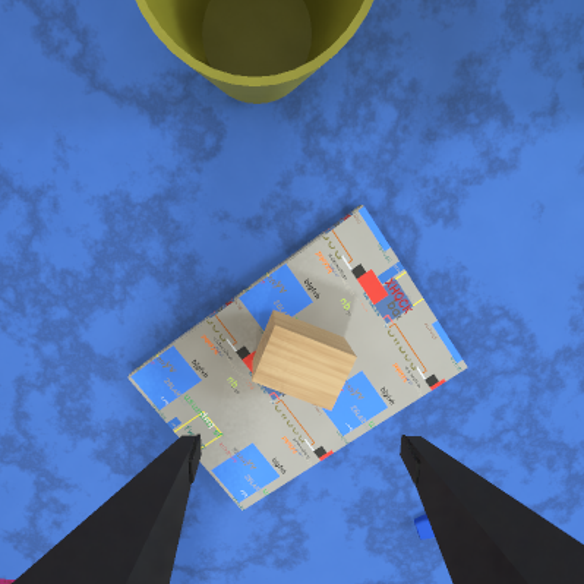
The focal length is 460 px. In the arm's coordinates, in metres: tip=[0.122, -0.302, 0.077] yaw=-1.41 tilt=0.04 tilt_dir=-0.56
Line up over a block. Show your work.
Block: pixel (302, 360)
Where the gripper would land: (288, 371)
Gap right in the image ~ 0.007 m
Gap up in the image ~ 0.006 m
Image right, in the arm's axes = (cos(yaw), sin(yaw)) = (cos(-1.41), sin(-1.41)) = (0.160, -0.987)
Image up, in the arm's axes = (-sin(yaw), cos(yaw)) = (0.987, 0.160)
Move = gap right * image right + gap up * image up = 0.007 * (0.160, -0.987) + 0.006 * (0.987, 0.160) = (0.007, -0.006) m
Goal = tip + move = (0.122, -0.302) + (0.007, -0.006) = (0.129, -0.308) m
Length of the move = sqrt(0.007**2 + (-0.006)**2) = 0.009 m
Lined up before the move (within 0.02 m)? 0.009 < 0.02, so yes
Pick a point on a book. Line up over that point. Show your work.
Book: pixel (277, 426)
Where the gripper would land: (288, 371)
Gap right in the image ~ -0.004 m
Gap up in the image ~ -0.051 m
Image right, in the arm's axes = (cos(yaw), sin(yaw)) = (cos(-1.41), sin(-1.41)) = (0.160, -0.987)
Image up, in the arm's axes = (-sin(yaw), cos(yaw)) = (0.987, 0.160)
Move = gap right * image right + gap up * image up = -0.004 * (0.160, -0.987) + (-0.051) * (0.987, 0.160) = (-0.051, -0.004) m
Goal = tip + move = (0.122, -0.302) + (-0.051, -0.004) = (0.071, -0.306) m
Length of the move = sqrt((-0.051)**2 + (-0.004)**2) = 0.051 m
Lined up before the move (within 0.02 m)? 0.051 >= 0.02, so no
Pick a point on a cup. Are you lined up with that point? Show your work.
Cup: pixel (255, 34)
Where the gripper would land: (288, 371)
Gap right in the image ~ -0.016 m
Gap up in the image ~ 0.170 m
Image right, in the arm's axes = (cos(yaw), sin(yaw)) = (cos(-1.41), sin(-1.41)) = (0.160, -0.987)
Image up, in the arm's axes = (-sin(yaw), cos(yaw)) = (0.987, 0.160)
Move = gap right * image right + gap up * image up = -0.016 * (0.160, -0.987) + 0.170 * (0.987, 0.160) = (0.165, 0.043) m
Goal = tip + move = (0.122, -0.302) + (0.165, 0.043) = (0.287, -0.259) m
Length of the move = sqrt(0.165**2 + 0.043**2) = 0.171 m
Lined up (within 0.02 m)? 0.171 >= 0.02, so no
